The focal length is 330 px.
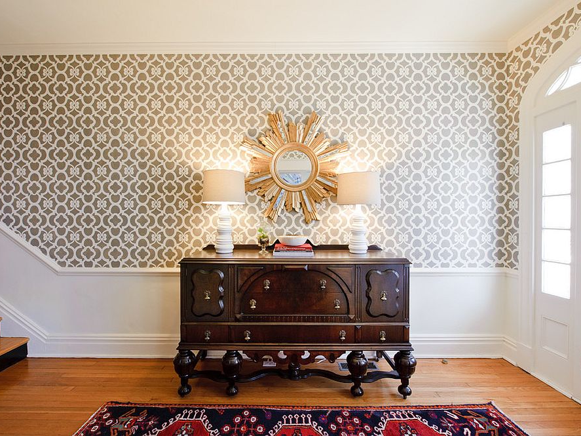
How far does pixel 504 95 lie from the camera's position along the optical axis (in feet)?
10.5

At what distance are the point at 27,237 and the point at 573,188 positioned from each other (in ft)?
15.7

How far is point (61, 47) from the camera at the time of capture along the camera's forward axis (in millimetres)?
3059

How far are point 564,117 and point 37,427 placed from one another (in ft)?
14.7

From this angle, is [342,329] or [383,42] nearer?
[342,329]

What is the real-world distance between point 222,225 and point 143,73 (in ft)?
5.64

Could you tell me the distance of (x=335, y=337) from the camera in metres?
2.53

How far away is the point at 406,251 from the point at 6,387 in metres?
3.64

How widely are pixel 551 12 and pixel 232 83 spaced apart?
107 inches

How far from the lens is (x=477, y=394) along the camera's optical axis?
261 centimetres

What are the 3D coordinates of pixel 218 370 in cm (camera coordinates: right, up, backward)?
(-66, -138, -294)

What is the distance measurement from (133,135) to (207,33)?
118 centimetres

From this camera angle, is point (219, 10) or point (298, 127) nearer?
point (219, 10)

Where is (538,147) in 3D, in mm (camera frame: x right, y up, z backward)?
(2132, 610, -2906)

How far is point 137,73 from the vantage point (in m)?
3.10

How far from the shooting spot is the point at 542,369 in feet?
9.35

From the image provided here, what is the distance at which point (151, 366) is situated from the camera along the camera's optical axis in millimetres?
2942

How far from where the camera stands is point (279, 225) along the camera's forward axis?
316 cm

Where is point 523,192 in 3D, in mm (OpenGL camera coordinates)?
(2094, 230, -3025)

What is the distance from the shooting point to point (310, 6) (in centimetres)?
258
